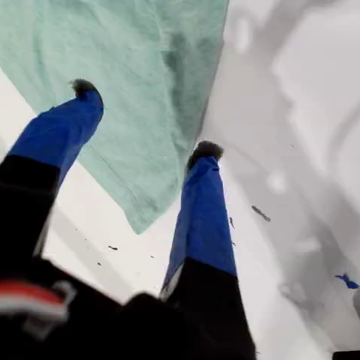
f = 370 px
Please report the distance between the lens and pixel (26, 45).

About 31.6 cm.

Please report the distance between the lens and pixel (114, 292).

About 38.4 cm.

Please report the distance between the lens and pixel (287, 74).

About 22.1 cm.

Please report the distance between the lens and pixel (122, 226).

About 34.6 cm.

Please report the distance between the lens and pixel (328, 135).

About 22.3 cm.

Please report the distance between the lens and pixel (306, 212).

About 24.6 cm.

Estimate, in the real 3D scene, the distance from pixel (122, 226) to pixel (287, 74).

About 20.3 cm.

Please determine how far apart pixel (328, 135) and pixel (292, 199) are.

About 5.0 cm.

